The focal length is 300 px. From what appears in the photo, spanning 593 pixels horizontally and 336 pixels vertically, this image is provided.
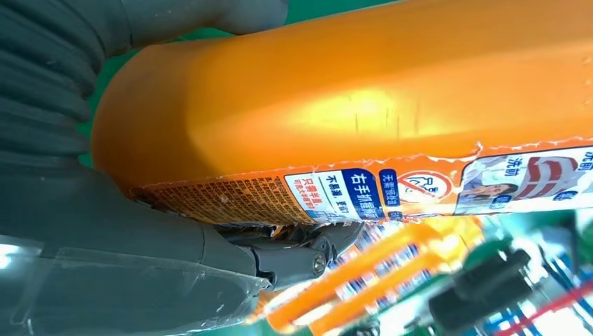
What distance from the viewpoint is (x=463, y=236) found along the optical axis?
38.6cm

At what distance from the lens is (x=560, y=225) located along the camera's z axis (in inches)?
26.07

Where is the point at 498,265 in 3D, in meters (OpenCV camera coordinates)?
(0.487, 0.225, 0.716)

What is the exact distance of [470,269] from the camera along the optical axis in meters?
0.745

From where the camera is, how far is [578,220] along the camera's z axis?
0.645m

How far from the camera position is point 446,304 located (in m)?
0.832

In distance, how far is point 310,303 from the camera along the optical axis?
0.305 m

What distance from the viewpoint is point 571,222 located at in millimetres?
651

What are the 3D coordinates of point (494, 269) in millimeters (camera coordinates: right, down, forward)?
(479, 235, 717)

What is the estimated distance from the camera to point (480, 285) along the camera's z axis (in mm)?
724

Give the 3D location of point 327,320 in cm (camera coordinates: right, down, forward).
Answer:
(4.1, 18.9, 38.2)

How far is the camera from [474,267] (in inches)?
29.22
